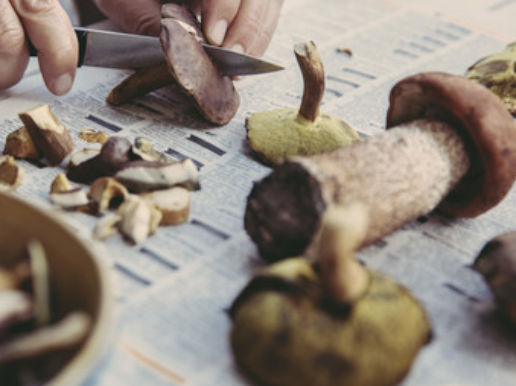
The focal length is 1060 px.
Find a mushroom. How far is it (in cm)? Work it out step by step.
Pixel: (394, 167)
Endpoints: (245, 228), (513, 122)
Size in the image = √((513 - 245)² + (228 - 122)²) = 288 px
True size ≈ 12.9 cm
Depth = focal length × true size / size in the image = 1060 × 12.9 / 288 = 47.5 cm
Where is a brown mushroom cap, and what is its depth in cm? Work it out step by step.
Pixel: (472, 128)
Endpoints: (422, 73), (504, 195)
Size in the image = √((504 - 422)² + (195 - 73)²) = 147 px
True size ≈ 6.7 cm
Depth = focal length × true size / size in the image = 1060 × 6.7 / 147 = 48.3 cm
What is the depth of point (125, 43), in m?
0.61
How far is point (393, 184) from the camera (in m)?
0.47
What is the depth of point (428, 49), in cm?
68.5
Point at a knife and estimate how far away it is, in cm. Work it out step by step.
Pixel: (152, 52)
Endpoints: (31, 46), (280, 67)
Size in the image = √((280 - 31)² + (67 - 46)²) = 250 px
True size ≈ 14.4 cm
Depth = focal length × true size / size in the image = 1060 × 14.4 / 250 = 61.1 cm
